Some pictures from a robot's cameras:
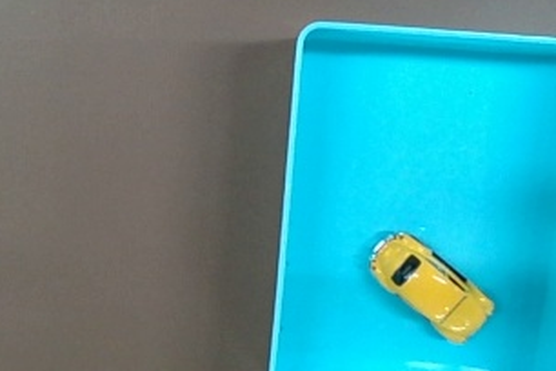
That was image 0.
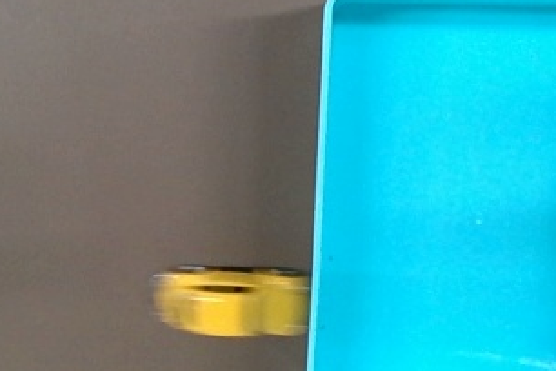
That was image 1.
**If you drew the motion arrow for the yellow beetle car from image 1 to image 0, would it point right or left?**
right

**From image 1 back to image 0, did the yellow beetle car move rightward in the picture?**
yes

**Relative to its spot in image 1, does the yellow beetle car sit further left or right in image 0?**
right

